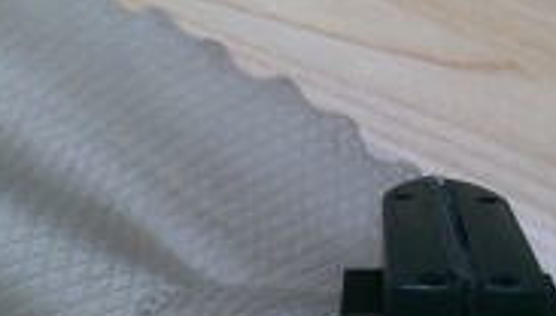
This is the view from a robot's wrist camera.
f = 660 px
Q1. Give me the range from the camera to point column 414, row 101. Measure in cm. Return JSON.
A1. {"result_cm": 14.6}

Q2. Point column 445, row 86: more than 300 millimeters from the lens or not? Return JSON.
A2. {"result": false}

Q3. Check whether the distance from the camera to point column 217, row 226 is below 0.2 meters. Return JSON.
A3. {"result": true}

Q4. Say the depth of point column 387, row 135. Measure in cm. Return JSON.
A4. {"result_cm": 14.2}

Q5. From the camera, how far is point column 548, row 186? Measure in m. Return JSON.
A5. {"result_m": 0.132}

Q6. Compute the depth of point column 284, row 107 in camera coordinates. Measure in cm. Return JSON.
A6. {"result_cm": 13.6}

